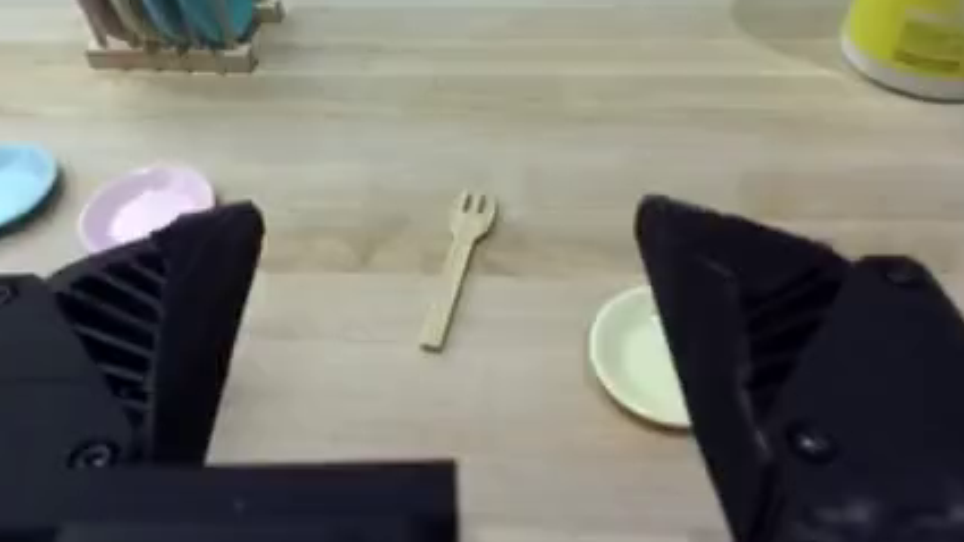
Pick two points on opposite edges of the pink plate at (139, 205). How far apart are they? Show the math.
True size ≈ 7.5 cm
Opposite edges: (79, 229), (202, 176)
Apparent size = √((202 - 79)² + (229 - 176)²) = 134 px
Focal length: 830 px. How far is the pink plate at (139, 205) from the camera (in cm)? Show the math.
Depth = focal length · true size / apparent size = 830 · 7.5 / 134 = 46.5 cm
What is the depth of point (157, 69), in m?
0.614
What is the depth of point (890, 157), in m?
0.500
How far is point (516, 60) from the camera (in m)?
0.597
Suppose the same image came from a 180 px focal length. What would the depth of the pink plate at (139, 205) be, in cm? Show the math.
Depth = focal length · true size / apparent size = 180 · 7.5 / 134 = 10.1 cm
